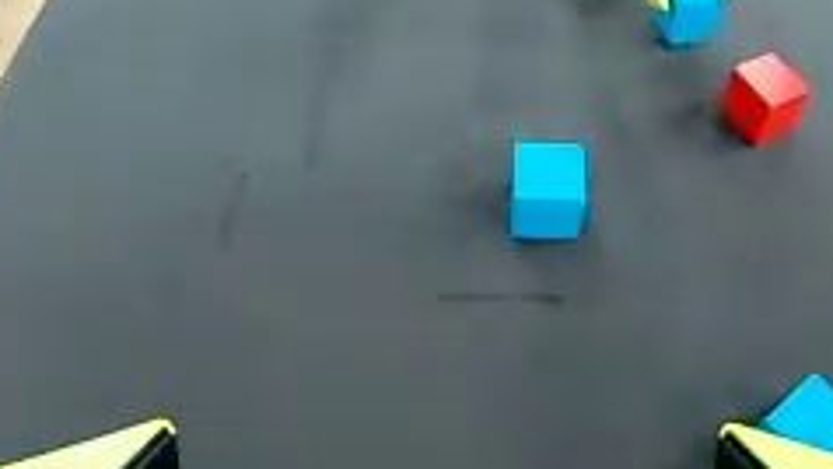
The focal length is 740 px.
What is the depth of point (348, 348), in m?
0.297
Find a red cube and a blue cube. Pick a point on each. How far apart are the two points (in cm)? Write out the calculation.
Red cube: at (764, 99), depth ≈ 33.1 cm
Blue cube: at (544, 169), depth ≈ 31.2 cm
Difference in the image plane ≈ 11.7 cm
Depth difference = 33.1 - 31.2 = 1.9 cm
Total distance = √(difference in the image plane² + depth difference²) = √(11.7² + 1.9²) = 11.9 cm
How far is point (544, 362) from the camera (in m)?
0.290
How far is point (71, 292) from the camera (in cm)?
31.4
